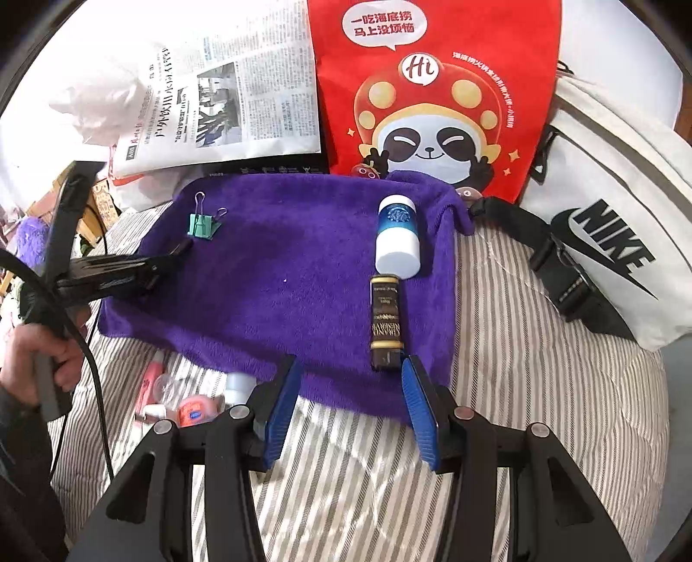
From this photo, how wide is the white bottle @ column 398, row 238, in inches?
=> Probably around 1.4 inches.
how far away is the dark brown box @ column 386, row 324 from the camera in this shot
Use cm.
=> Close to 19.0 centimeters.
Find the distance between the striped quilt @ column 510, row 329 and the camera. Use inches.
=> It's 7.6 inches away.
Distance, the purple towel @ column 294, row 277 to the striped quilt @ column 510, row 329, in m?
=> It comes to 0.193 meters.
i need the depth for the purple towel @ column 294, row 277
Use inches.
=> Estimated at 9.1 inches.
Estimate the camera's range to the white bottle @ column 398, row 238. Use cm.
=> 20.4 centimeters from the camera.
